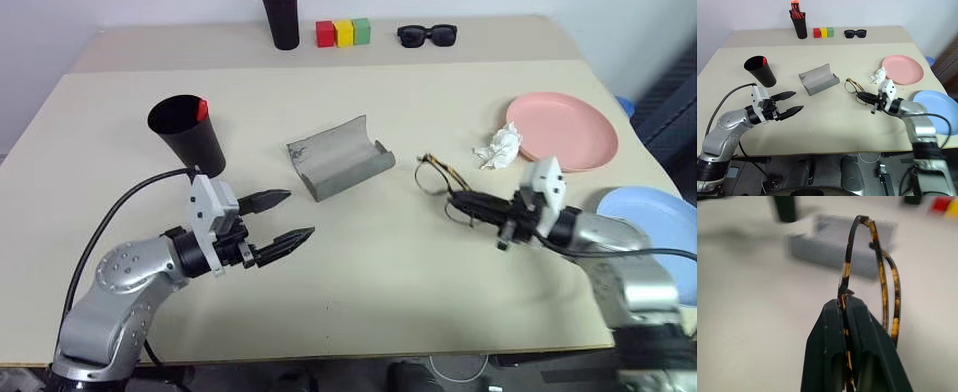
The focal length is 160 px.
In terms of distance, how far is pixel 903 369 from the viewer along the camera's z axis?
57 mm

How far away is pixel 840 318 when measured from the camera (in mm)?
71

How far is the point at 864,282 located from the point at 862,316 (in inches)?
6.19

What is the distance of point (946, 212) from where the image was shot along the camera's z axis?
42.8cm

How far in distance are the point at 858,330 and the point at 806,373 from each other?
0.025 meters

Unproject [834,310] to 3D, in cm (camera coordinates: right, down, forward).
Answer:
(0.4, 0.8, 7.5)

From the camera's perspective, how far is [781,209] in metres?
0.380

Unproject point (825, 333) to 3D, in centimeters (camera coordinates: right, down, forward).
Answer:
(0.0, 1.6, 6.3)

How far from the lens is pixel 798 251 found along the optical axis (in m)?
0.273

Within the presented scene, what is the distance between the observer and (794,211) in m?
0.393

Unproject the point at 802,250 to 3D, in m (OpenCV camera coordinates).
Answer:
(-0.040, -0.072, 0.268)

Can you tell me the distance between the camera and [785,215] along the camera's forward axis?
38.9 centimetres

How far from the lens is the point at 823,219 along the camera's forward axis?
0.312 m

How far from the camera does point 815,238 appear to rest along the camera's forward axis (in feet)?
0.839
